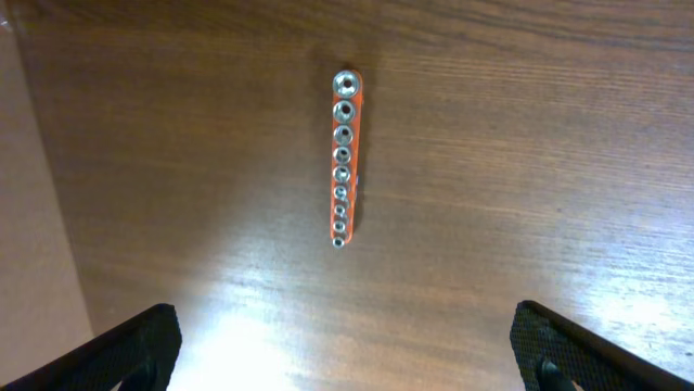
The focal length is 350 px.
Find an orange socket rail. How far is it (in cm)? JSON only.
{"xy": [348, 83], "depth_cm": 21.7}
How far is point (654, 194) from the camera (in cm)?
22.3
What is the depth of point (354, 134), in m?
0.223
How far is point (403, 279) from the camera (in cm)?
27.6
